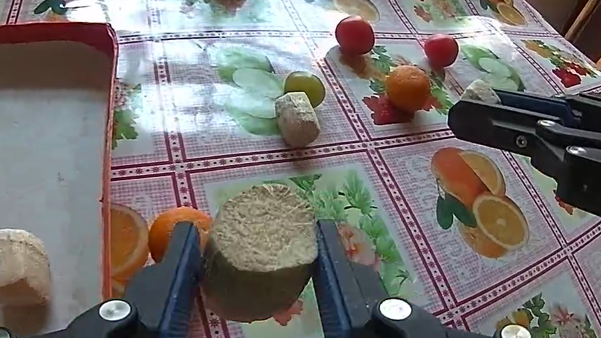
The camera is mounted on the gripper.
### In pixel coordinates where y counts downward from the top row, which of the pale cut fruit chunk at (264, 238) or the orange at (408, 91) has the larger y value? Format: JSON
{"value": "the pale cut fruit chunk"}

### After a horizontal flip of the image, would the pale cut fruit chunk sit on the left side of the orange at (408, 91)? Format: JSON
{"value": "no"}

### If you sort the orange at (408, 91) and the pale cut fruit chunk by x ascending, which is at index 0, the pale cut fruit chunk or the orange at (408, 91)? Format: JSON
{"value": "the pale cut fruit chunk"}

